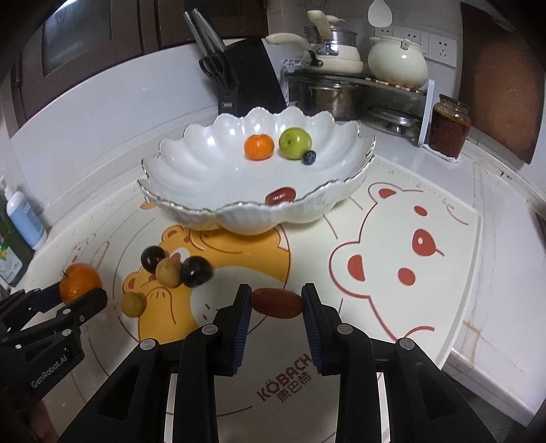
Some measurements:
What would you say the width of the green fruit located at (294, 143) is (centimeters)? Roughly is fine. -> about 5 cm
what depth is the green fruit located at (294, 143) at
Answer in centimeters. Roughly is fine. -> about 28 cm
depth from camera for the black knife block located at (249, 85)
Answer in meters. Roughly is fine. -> about 0.37 m
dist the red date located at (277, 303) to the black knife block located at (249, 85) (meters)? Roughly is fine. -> about 0.44 m
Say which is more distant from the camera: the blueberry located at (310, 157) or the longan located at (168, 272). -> the blueberry
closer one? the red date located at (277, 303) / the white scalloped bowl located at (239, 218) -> the red date
